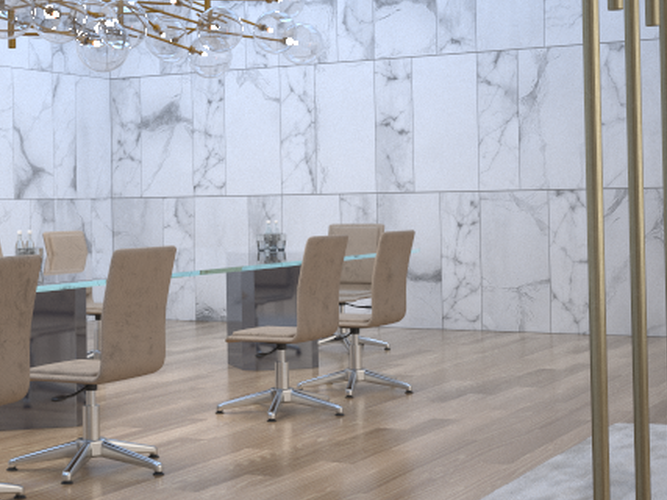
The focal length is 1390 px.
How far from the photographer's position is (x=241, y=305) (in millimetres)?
9814

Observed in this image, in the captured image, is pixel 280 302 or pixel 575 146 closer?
pixel 280 302

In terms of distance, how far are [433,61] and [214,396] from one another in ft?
17.1

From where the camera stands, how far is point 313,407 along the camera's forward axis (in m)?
8.07

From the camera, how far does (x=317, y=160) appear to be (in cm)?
1328

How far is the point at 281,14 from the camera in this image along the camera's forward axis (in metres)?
8.80

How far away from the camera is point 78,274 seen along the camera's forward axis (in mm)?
6936

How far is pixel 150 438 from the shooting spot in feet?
23.0

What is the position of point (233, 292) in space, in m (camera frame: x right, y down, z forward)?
(-0.72, 0.31, 10.01)

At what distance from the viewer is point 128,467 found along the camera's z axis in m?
6.23

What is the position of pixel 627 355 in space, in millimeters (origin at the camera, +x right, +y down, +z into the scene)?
(2166, 774, 10621)

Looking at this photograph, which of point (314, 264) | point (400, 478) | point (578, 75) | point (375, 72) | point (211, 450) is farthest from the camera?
point (375, 72)

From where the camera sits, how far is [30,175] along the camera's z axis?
13085 mm

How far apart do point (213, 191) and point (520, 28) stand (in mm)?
3468

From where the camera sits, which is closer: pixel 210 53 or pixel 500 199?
pixel 210 53

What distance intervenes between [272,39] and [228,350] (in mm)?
2531

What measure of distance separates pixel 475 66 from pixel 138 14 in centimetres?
571

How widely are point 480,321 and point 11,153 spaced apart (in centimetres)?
460

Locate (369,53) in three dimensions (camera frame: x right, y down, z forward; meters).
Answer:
(0.33, -1.84, 13.01)

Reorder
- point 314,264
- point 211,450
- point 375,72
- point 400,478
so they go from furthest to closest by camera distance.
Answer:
point 375,72 → point 314,264 → point 211,450 → point 400,478

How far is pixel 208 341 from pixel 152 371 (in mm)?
5643

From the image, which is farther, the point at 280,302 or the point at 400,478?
the point at 280,302

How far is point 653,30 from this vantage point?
1189 centimetres
